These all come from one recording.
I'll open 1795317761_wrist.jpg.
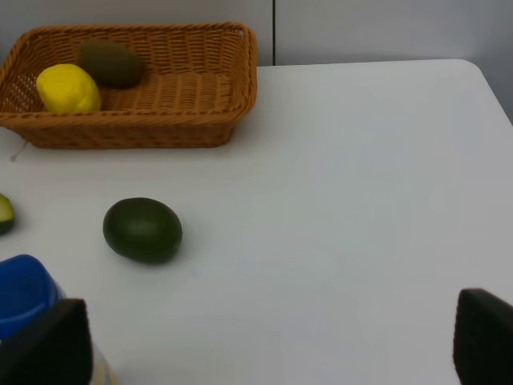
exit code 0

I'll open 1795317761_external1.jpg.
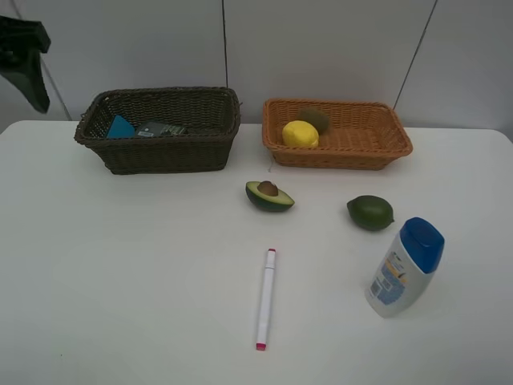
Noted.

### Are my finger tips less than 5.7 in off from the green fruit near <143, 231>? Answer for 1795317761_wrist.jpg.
No

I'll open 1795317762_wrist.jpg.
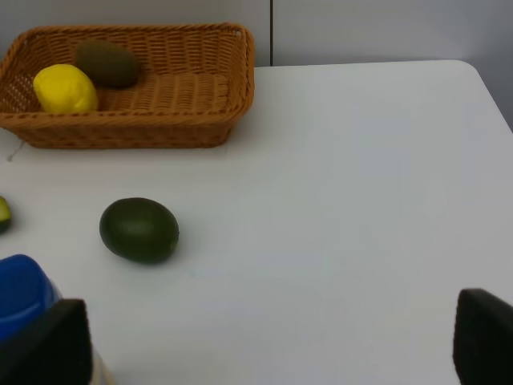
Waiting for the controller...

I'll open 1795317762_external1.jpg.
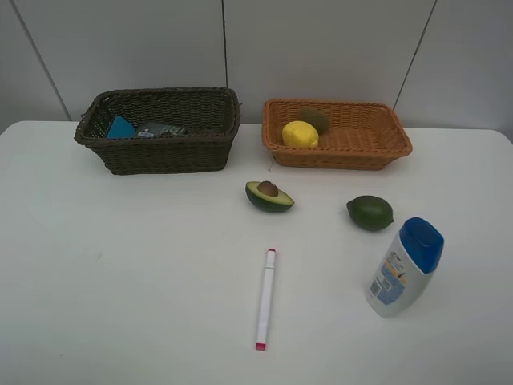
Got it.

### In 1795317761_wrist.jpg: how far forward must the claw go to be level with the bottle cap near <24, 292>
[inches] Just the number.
4.5

